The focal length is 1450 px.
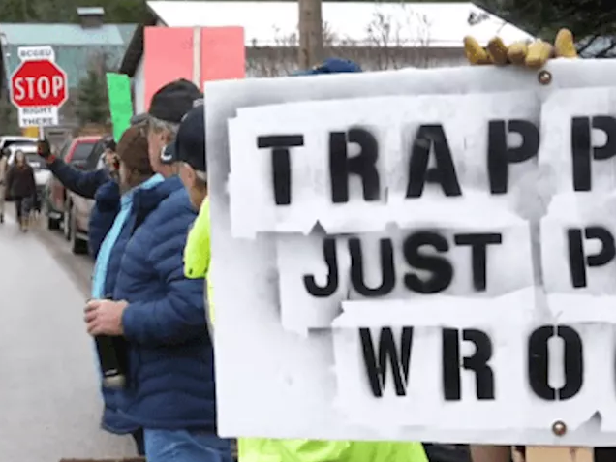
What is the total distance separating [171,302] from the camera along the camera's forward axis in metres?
4.72

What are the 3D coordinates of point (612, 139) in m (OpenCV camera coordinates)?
(0.58, -0.17, 2.76)

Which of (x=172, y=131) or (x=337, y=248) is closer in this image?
(x=337, y=248)

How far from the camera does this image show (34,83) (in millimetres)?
20942

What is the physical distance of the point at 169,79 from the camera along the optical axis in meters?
11.9

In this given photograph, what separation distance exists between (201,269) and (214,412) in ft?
2.05

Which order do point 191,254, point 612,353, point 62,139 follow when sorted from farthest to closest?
point 62,139
point 191,254
point 612,353

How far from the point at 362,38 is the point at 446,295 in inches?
1342

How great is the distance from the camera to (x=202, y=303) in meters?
4.71

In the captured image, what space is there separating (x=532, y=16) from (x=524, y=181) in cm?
769

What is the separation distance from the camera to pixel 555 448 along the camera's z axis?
277 cm

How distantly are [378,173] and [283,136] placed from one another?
8.3 inches

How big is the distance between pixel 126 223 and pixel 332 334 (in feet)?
7.80

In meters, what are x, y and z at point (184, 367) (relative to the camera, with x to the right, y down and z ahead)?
(-0.41, 0.46, 4.84)

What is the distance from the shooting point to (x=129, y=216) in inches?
201

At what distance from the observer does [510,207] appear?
2.81 m

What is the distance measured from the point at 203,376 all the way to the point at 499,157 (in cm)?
226

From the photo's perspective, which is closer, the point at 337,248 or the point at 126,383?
the point at 337,248

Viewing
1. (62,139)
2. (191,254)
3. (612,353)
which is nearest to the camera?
(612,353)

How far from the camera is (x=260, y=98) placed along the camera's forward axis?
9.67ft

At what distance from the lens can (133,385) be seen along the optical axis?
4.92 metres

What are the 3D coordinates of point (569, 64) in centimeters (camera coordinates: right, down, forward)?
(50, -32, 278)

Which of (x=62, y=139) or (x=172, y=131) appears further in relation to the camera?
(x=62, y=139)
